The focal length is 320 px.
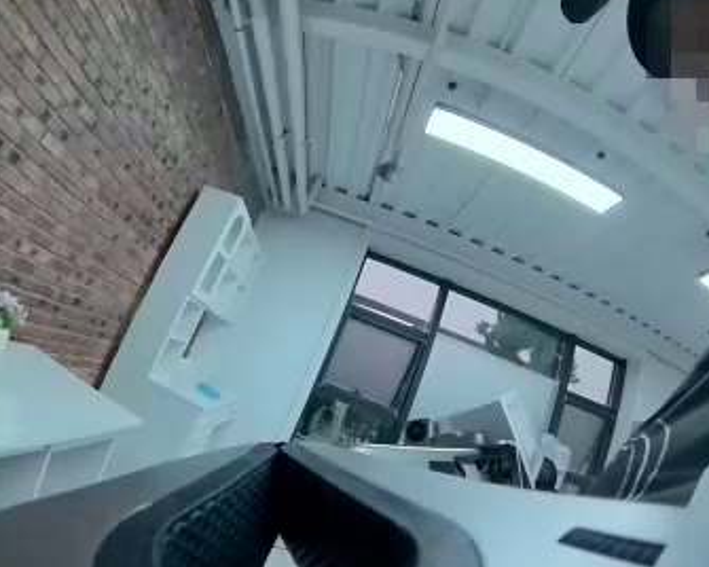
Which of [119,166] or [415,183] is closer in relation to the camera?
[119,166]

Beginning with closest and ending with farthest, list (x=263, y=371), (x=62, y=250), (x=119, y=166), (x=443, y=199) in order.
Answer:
(x=62, y=250) → (x=119, y=166) → (x=263, y=371) → (x=443, y=199)

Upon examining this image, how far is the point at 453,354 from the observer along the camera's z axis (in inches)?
130.66

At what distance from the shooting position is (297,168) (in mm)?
2353

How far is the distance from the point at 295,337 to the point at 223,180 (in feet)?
4.735

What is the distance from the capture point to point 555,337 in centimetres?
366.7

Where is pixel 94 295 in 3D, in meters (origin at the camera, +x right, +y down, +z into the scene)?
(-1.193, 0.055, 1.168)

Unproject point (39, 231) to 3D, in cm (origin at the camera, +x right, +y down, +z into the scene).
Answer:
(-108.8, -19.2, 77.3)

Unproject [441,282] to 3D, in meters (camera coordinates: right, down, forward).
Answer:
(0.950, -0.012, 3.535)

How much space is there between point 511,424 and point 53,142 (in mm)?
1331

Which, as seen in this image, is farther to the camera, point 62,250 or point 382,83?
point 382,83

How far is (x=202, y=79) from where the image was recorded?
1.389m

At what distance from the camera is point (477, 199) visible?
2.700m

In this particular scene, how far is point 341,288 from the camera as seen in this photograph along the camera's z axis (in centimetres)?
299.3

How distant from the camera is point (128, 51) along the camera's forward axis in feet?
2.823

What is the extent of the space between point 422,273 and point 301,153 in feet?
6.298

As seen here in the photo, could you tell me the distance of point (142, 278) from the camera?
1.523 metres

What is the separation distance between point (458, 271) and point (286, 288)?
1797 mm

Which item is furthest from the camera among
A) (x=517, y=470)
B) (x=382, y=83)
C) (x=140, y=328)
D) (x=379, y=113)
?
(x=379, y=113)

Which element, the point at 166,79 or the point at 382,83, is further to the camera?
the point at 382,83

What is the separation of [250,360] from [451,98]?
2.463 m

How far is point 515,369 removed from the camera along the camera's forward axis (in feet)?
11.266

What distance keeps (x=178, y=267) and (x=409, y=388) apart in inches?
95.60
